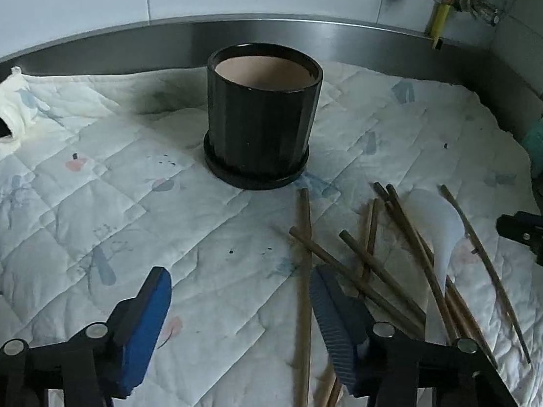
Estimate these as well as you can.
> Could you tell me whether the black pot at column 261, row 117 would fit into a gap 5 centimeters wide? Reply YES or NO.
NO.
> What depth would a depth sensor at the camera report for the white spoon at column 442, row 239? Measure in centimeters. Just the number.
24.8
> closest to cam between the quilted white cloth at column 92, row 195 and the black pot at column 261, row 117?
black pot
